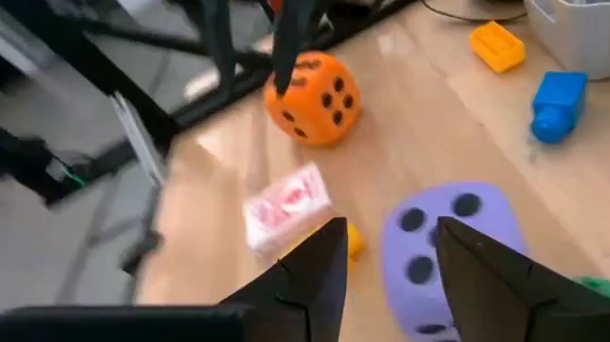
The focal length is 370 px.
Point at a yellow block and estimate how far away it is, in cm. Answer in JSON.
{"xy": [496, 45], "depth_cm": 38.2}
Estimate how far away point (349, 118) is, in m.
0.424
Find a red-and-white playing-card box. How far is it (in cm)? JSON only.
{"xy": [284, 212], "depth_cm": 36.7}
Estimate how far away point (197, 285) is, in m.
0.379
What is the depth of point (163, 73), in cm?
347.4
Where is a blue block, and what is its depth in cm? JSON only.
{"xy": [559, 99], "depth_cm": 29.0}
